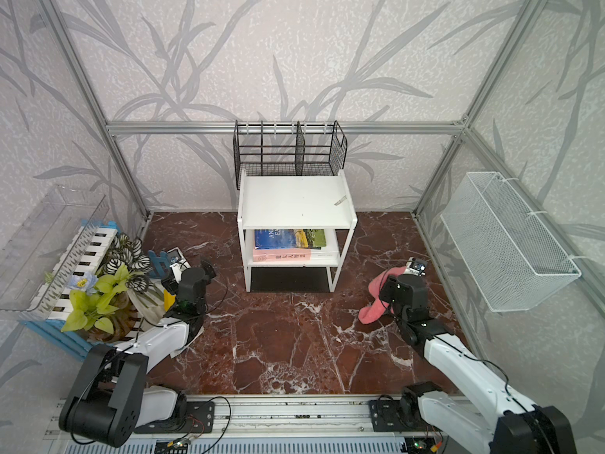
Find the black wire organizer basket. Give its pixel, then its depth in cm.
(311, 146), 105.3 cm
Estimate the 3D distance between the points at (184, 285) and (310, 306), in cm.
46.2
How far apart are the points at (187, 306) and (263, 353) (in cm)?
30.9
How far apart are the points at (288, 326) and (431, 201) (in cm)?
80.2
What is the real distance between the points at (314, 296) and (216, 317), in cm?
33.2
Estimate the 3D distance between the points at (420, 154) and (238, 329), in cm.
90.8
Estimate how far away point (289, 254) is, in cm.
84.4
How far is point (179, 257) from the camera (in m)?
0.765
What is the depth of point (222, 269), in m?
1.062
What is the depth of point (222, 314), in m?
0.941
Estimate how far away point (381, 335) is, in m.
0.899
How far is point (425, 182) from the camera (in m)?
1.173
